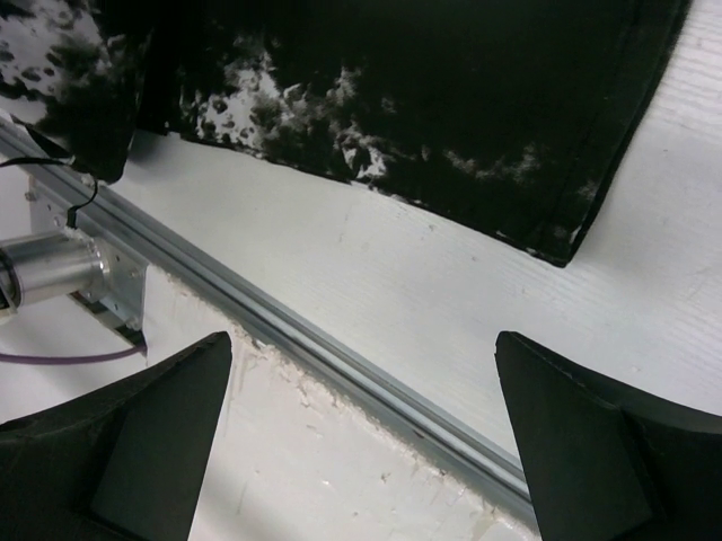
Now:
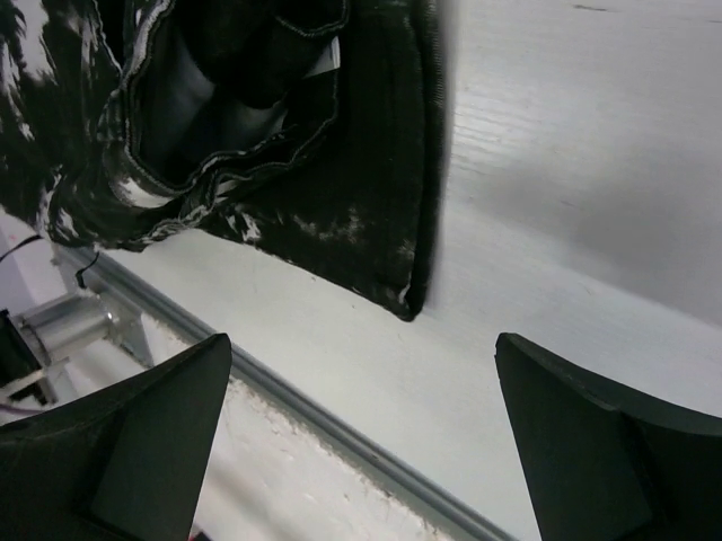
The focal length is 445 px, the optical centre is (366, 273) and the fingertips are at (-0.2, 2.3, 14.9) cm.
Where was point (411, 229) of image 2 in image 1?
[599, 170]
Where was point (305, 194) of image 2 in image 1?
[470, 128]
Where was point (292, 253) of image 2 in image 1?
[425, 192]
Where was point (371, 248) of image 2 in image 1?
[542, 188]
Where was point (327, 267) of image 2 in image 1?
[470, 209]
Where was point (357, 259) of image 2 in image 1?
[516, 200]
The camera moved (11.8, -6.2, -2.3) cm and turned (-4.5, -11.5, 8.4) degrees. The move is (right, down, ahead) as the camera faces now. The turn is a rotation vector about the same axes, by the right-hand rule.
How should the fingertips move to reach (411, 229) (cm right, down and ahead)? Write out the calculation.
In image 1: (599, 170)
Lens distortion: small
Without the rotation = (599, 170) rotated by (4.5, 11.5, -8.4) degrees = (712, 69)
Disparity in x = 712 − 411 = 301 px
Pixels from centre = 712 − 366 = 346 px
Depth = (focal length × move right − pixels from centre × move ahead) / disparity = (445 × 11.8 − 346 × (-2.3)) / 301 = (5251 − (-795.8)) / 301 = 6046.8 / 301 = 20.1 cm
Right of the camera = (x − centre x) × depth / focal length = (411 − 366) × 20.1 / 445 = 2.0 cm
Down from the camera = (y − centre y) × depth / focal length = (229 − 273) × 20.1 / 445 = -2.0 cm
Offset = (right, down, depth) − fingertips = (2.0, -2.0, 20.1) − (-0.2, 2.3, 14.9) = (2.2, -4.3, 5.2) cm
Between the fingers? no
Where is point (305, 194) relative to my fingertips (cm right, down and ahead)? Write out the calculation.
In image 1: (470, 128)
Lens distortion: small
Without the rotation = (470, 128) rotated by (4.5, 11.5, -8.4) degrees = (547, 55)
Disparity in x = 547 − 305 = 242 px
Pixels from centre = 547 − 366 = 181 px
Depth = (focal length × move right − pixels from centre × move ahead) / disparity = (445 × 11.8 − 181 × (-2.3)) / 242 = (5251 − (-416.3)) / 242 = 5667.3 / 242 = 23.4 cm
Right of the camera = (x − centre x) × depth / focal length = (305 − 366) × 23.4 / 445 = -3.2 cm
Down from the camera = (y − centre y) × depth / focal length = (194 − 273) × 23.4 / 445 = -4.2 cm
Offset = (right, down, depth) − fingertips = (-3.2, -4.2, 23.4) − (-0.2, 2.3, 14.9) = (-3.0, -6.5, 8.5) cm
Between the fingers? no
